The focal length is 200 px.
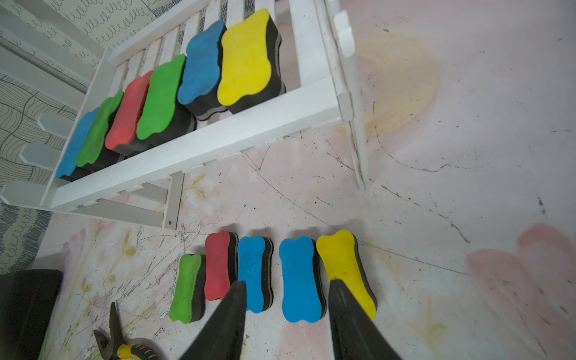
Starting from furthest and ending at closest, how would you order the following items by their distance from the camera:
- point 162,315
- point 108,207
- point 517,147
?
1. point 162,315
2. point 108,207
3. point 517,147

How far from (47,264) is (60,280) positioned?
0.287 feet

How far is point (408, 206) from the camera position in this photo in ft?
0.647

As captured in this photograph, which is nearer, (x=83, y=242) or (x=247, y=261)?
(x=247, y=261)

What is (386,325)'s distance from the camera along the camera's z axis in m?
0.174

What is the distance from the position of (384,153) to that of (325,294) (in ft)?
0.498

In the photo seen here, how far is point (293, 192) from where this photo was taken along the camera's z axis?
0.253 m

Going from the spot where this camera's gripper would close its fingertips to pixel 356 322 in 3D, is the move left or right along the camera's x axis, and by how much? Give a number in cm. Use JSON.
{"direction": "right", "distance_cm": 2.3}

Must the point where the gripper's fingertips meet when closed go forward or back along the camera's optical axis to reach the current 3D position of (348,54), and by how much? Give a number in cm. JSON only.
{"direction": "back", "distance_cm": 1.9}

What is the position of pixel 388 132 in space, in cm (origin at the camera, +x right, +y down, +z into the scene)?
(11.8, -4.6, 22.9)

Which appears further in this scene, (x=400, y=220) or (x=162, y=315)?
(x=162, y=315)

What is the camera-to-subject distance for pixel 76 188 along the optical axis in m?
0.182

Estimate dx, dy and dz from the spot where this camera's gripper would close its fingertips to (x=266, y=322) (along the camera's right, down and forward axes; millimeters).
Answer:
(-20, 95, 120)

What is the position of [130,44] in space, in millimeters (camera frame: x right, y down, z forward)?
(-199, -158, 259)

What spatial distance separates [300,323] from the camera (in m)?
0.201

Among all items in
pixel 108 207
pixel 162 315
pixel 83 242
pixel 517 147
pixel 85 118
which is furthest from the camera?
pixel 83 242

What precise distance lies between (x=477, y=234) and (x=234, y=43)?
0.783 ft

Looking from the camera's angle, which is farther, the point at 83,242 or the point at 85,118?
the point at 83,242

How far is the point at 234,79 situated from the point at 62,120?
23.1 centimetres

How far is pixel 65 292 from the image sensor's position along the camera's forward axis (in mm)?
377

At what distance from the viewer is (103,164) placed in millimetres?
171

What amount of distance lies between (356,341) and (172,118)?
151mm

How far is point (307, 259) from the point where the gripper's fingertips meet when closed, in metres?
0.110

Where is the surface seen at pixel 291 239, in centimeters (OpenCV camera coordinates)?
(0.7, 6.2, 21.4)

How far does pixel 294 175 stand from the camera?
0.261 metres

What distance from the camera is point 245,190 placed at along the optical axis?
0.285 metres

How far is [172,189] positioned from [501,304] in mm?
389
